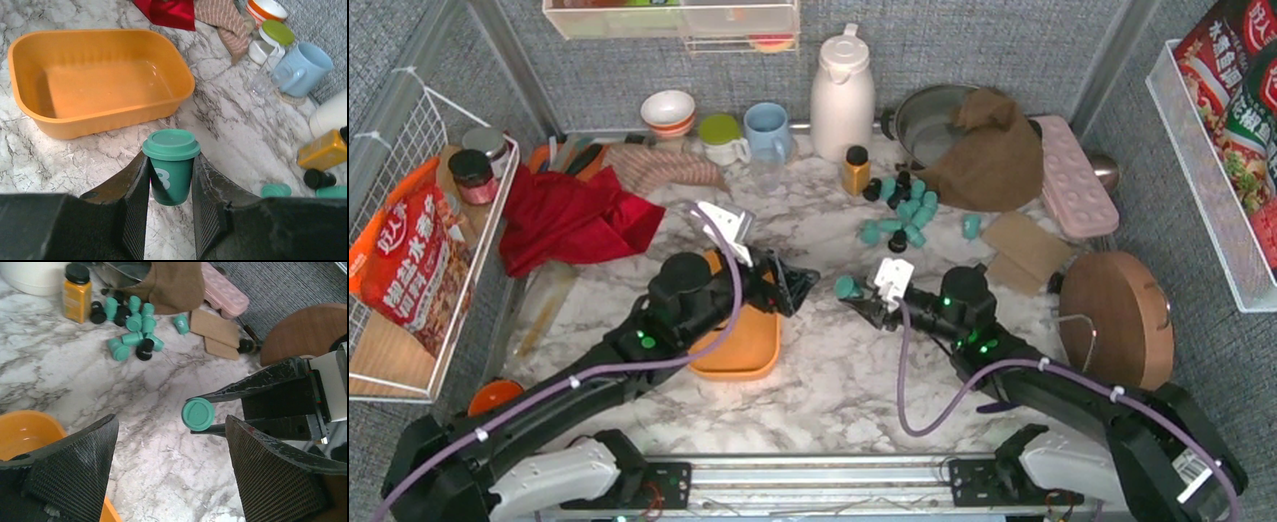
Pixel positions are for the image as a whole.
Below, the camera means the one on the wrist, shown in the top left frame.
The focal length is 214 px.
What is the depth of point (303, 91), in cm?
47.8
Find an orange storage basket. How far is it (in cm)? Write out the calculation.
Location: (103, 126)
Opposite edges: (12, 88), (192, 74)
Span in the image = √((192 - 12)² + (88 - 74)²) = 181 px
Actual span ≈ 24.1 cm
Depth = focal length · actual span / span in the image = 214 · 24.1 / 181 = 28.5 cm
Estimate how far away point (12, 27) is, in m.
0.373
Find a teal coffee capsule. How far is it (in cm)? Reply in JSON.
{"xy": [171, 168], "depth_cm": 12.2}
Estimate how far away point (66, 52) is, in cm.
33.8
